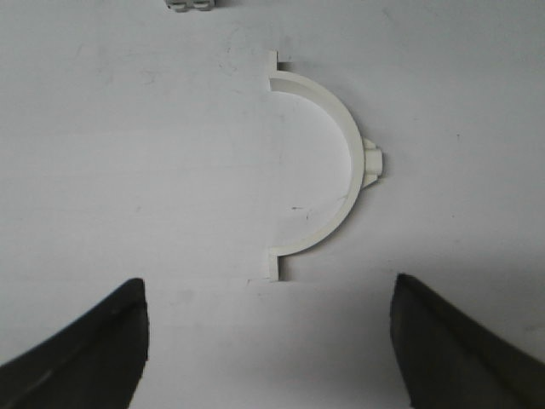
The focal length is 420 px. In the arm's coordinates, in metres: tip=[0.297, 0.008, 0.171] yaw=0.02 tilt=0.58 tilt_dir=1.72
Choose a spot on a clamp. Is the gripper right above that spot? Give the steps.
Clamp: pixel (357, 153)
Going straight down, the gripper lands at: (301, 295)
Gap right in the image ≈ 0.041 m
Gap up in the image ≈ 0.090 m
Image right, in the arm's axes = (cos(yaw), sin(yaw)) = (cos(0.02), sin(0.02)) = (1.000, 0.020)
Image up, in the arm's axes = (-sin(yaw), cos(yaw)) = (-0.020, 1.000)
Move = gap right × image right + gap up × image up = 0.041 × (1.000, 0.020) + 0.090 × (-0.020, 1.000) = (0.039, 0.091) m
New position = tip + move = (0.297, 0.008) + (0.039, 0.091) = (0.336, 0.099) m
Distance to move = √(0.039² + 0.091²) = 0.099 m
Lined up (within 0.02 m)? 0.099 ≥ 0.02, so no
